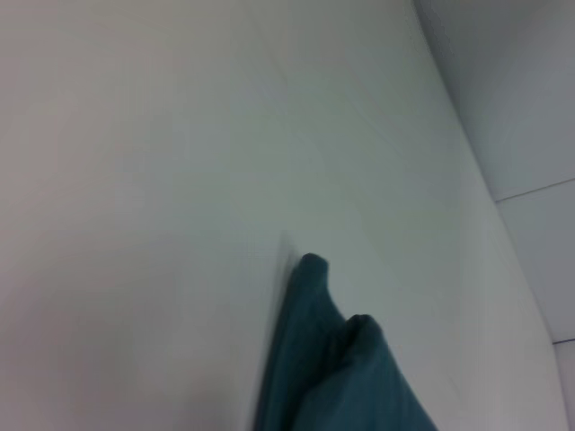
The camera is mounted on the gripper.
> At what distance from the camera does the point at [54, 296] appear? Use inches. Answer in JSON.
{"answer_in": 5.9}
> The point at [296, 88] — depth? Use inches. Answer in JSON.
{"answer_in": 13.6}
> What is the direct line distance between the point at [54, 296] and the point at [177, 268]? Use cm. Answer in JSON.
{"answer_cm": 5.3}
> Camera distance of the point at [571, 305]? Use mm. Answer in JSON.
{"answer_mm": 1080}
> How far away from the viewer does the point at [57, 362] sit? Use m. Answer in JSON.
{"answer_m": 0.144}
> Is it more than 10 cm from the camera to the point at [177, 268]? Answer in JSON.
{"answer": true}
